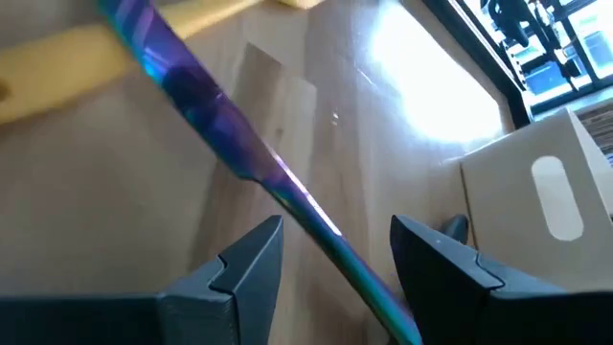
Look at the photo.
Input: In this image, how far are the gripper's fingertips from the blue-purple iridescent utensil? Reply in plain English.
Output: 5.6 centimetres from the fingertips.
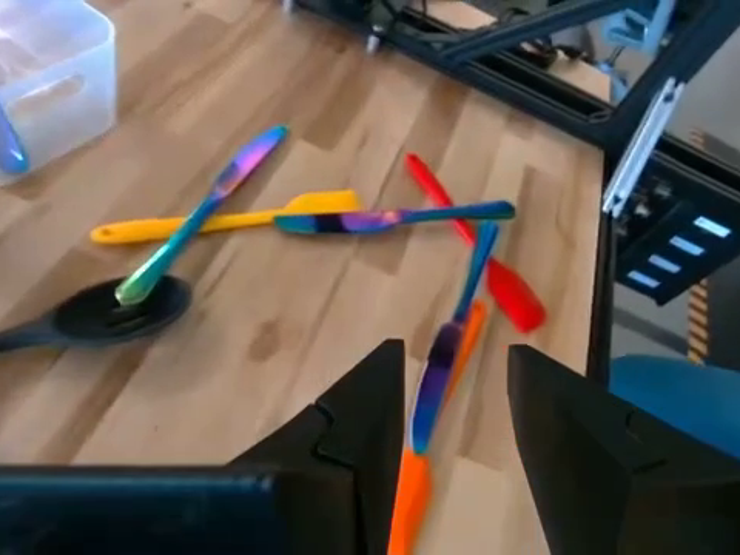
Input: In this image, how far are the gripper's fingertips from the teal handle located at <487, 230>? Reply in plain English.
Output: 37.8 centimetres from the fingertips.
